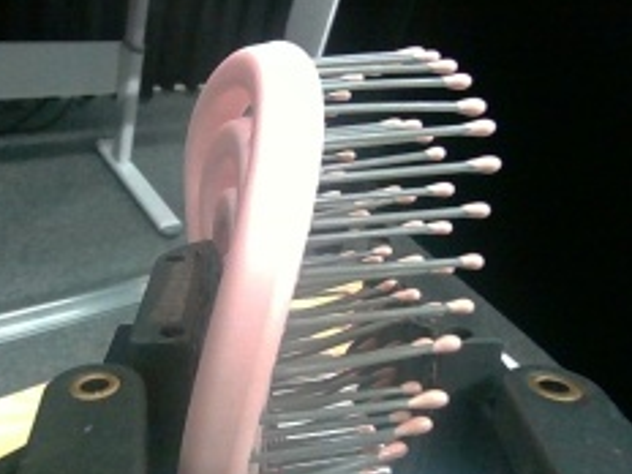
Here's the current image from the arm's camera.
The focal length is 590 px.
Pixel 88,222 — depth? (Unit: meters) 1.56
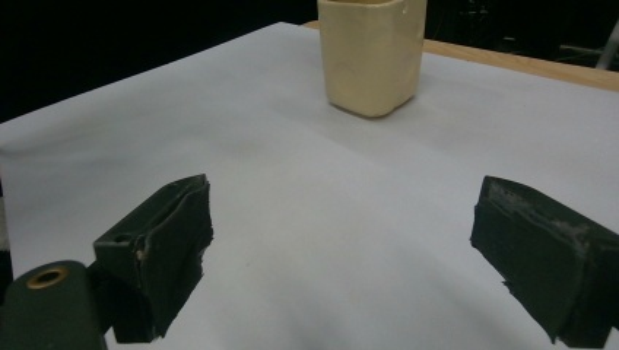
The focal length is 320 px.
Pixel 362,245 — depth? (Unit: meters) 0.21
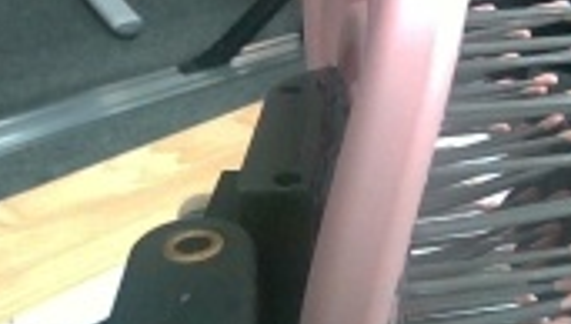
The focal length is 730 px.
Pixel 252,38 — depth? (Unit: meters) 1.60
